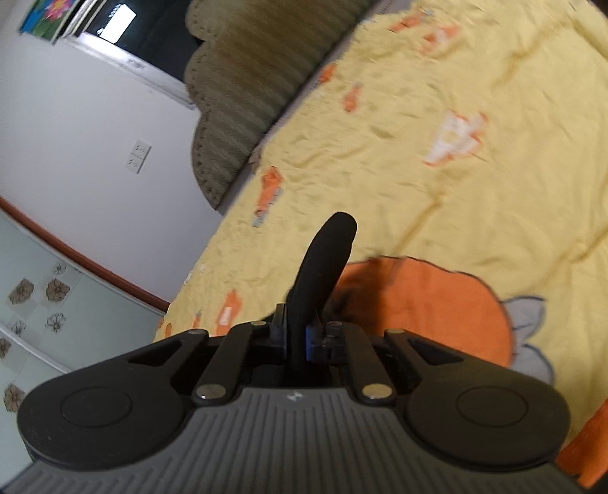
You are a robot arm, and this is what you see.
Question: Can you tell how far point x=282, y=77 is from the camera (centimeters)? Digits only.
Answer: 117.8

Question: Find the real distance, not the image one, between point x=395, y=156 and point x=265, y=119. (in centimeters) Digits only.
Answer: 116.2

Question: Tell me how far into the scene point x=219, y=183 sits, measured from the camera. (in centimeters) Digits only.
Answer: 133.5

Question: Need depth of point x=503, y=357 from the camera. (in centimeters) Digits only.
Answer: 10.4

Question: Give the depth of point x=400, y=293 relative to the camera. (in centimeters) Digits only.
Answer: 18.2

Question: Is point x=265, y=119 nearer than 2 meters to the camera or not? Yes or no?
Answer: Yes.

